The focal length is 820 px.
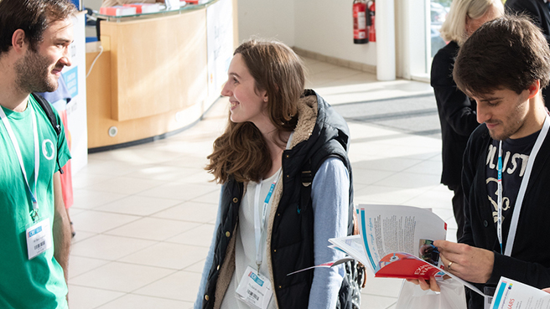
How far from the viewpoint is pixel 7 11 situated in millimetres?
2094

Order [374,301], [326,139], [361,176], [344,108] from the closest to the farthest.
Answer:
[326,139] < [374,301] < [361,176] < [344,108]

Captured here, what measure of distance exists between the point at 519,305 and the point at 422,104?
8649 mm

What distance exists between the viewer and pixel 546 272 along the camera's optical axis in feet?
5.84

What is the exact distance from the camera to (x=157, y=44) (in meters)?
8.18

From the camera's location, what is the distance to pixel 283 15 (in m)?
14.0

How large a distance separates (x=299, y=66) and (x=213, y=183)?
477 centimetres

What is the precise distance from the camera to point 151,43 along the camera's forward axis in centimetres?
810

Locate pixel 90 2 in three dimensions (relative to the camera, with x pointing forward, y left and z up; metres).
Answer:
(12.59, 2.84, 2.34)

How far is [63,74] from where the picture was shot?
6.36m

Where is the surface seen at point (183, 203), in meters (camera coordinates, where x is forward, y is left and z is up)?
(6.37, 0.71, -0.38)

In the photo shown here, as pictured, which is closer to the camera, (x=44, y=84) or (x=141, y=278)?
(x=44, y=84)

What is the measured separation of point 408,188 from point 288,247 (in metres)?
4.56

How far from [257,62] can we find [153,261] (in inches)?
123

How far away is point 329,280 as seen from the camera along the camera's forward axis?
213 cm

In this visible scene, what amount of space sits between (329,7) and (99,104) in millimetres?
6079

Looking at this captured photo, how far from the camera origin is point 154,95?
325 inches

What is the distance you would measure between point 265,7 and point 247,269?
1195cm

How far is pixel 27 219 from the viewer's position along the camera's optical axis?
7.02 ft

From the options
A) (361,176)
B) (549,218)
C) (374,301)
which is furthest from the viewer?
(361,176)

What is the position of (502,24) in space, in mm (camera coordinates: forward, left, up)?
(1798, -501, 286)

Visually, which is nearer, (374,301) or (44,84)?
(44,84)
